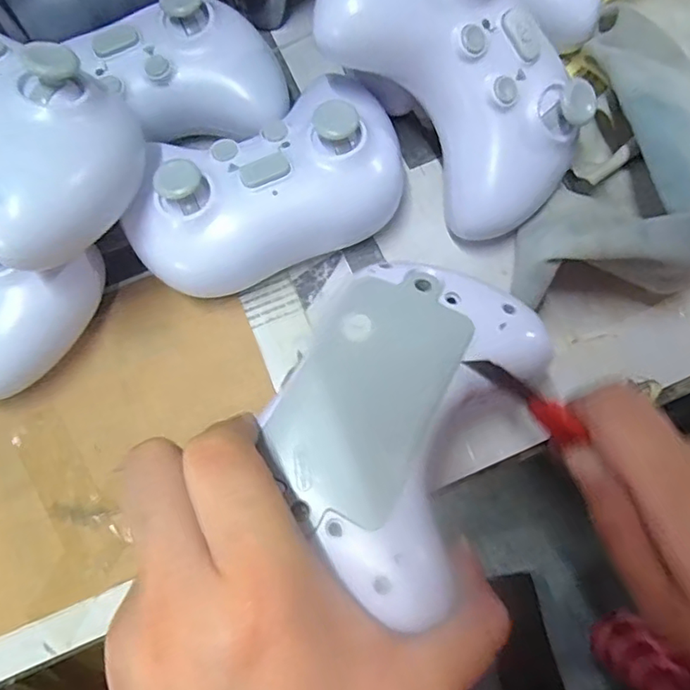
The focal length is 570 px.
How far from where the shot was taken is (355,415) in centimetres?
16.2

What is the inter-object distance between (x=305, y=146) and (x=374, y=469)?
0.12 m

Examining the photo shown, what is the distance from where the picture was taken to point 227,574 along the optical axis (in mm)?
124

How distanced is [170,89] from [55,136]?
67 mm

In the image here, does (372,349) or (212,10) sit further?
(212,10)

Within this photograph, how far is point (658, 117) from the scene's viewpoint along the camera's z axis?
0.20 metres

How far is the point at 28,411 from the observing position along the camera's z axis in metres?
0.22

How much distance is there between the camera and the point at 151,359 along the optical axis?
8.91 inches

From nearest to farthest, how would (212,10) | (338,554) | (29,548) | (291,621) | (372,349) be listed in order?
1. (291,621)
2. (338,554)
3. (372,349)
4. (29,548)
5. (212,10)

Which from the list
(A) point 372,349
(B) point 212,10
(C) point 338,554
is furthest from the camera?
(B) point 212,10

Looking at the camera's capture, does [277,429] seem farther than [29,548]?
No

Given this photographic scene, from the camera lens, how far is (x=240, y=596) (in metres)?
0.12

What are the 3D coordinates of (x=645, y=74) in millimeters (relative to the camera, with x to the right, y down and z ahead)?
(113, -101, 213)

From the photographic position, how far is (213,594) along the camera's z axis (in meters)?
0.12

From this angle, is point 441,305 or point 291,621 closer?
point 291,621

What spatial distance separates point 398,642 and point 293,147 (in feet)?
0.54

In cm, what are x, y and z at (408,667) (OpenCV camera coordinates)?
(1.6, 7.8, 13.8)

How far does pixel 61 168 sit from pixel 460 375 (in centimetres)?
14.0

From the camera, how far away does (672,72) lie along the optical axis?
0.719 ft

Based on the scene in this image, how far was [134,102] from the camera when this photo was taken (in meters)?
0.22

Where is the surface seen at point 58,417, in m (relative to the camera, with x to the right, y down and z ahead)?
(-0.112, 0.028, 0.223)

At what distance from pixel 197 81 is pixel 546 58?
0.14 meters

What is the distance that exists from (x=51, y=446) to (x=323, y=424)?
0.12 m
